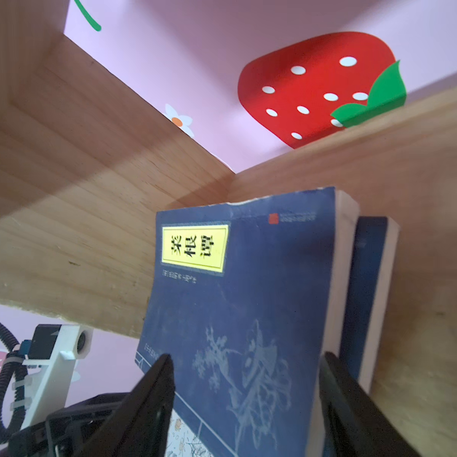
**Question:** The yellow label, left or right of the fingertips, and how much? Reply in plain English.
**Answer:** Compared with the fingertips, the yellow label sits off to the side by 4.2 cm left.

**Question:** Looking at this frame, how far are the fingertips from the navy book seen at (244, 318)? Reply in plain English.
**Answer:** Measured at the fingertips, my distance to the navy book seen at (244, 318) is 4.6 cm.

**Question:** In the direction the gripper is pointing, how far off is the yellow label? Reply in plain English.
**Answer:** Along the tool axis, the yellow label sits beyond the tool tip by 10.5 cm.

